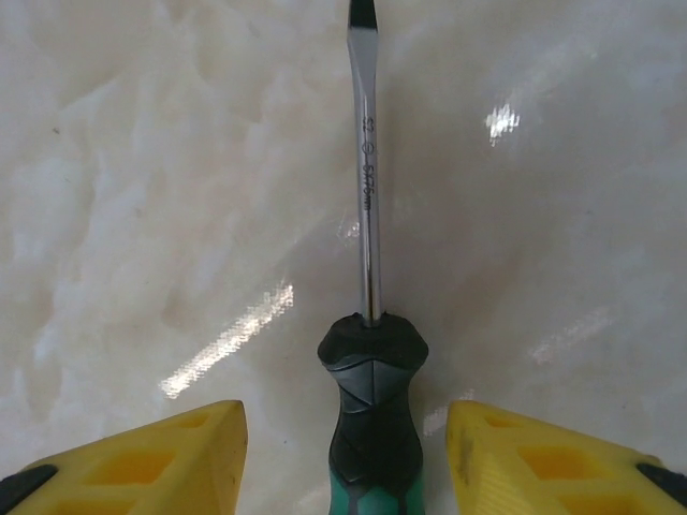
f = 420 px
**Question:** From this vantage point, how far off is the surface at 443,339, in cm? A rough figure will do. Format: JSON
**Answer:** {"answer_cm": 12}

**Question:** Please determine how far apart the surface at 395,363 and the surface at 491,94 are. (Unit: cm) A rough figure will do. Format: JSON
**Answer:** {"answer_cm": 7}

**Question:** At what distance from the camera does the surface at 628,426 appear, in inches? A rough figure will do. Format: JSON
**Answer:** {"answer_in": 4}

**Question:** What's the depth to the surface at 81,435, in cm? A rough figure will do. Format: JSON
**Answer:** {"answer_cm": 15}

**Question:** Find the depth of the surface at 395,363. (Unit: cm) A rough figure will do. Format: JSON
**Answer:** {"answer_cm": 10}

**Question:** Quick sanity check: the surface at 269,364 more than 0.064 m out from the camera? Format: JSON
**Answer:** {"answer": true}

